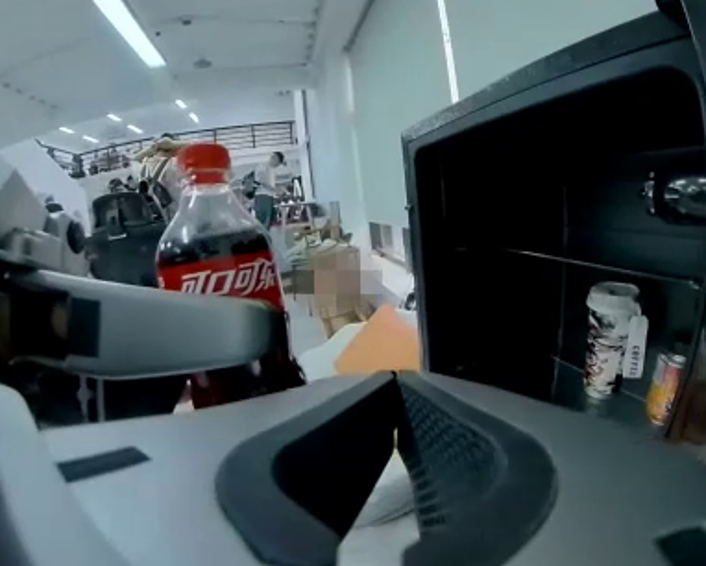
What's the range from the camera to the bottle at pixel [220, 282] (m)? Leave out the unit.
0.12

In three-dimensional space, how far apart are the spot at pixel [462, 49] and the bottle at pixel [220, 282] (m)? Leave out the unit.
1.30

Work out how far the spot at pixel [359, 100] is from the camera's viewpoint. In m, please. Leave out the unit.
2.19

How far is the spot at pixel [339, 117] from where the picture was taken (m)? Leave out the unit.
2.49

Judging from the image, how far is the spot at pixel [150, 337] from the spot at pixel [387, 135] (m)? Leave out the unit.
2.01

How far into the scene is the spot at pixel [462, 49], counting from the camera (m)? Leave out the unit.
0.85

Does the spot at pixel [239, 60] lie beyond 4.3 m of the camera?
no

